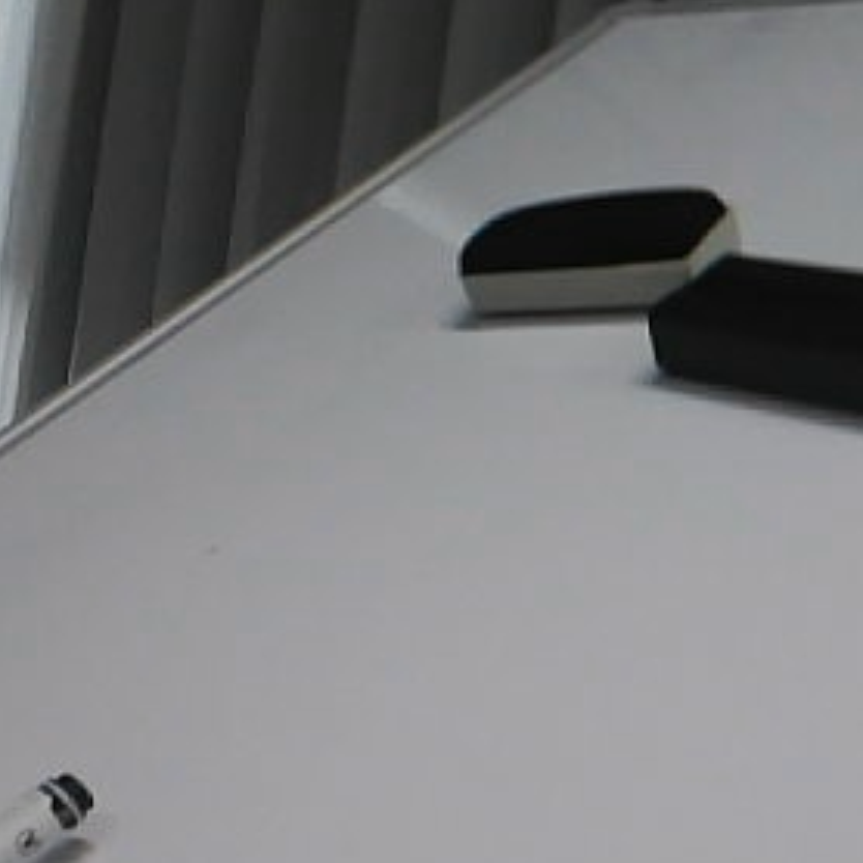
length the eraser @ (x=594, y=253) please
[inches] Answer in JSON.
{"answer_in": 4.8}
Tell me how far into the scene the eraser @ (x=594, y=253) sits, measured from the camera. [inches] Answer in JSON.
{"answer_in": 24.6}
